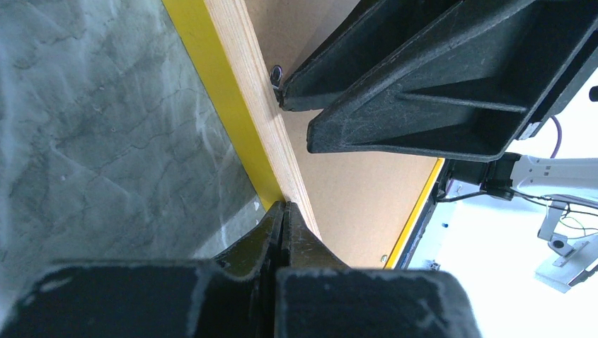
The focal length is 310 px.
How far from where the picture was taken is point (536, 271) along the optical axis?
903 mm

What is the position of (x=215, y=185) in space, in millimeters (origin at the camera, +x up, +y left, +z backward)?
(-7, 36, -133)

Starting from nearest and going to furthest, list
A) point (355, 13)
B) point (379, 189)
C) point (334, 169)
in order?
point (355, 13), point (334, 169), point (379, 189)

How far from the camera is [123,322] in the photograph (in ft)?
0.099

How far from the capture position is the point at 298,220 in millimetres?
114

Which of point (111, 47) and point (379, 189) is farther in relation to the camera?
point (379, 189)

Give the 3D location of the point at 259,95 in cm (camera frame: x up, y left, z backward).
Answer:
(2.7, 1.5, -11.2)

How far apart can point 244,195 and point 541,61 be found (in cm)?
12.9

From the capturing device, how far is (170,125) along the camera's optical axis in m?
0.108

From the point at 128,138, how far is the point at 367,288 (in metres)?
0.092

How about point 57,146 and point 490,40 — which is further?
point 490,40

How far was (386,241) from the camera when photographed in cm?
36.2

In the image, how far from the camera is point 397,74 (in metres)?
0.099

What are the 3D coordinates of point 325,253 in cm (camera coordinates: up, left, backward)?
(-2.3, -0.7, -8.4)

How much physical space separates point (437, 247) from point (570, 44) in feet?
3.213

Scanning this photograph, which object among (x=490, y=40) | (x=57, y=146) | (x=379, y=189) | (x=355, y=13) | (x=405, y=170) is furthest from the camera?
(x=405, y=170)

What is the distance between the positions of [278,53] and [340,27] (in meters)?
0.030

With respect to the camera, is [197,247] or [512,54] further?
[197,247]

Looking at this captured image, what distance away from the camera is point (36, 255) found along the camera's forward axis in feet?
0.278

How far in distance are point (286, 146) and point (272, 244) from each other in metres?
0.053

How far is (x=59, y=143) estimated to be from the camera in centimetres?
8.2

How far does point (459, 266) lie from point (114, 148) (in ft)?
3.745

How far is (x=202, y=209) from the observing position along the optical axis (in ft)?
0.429
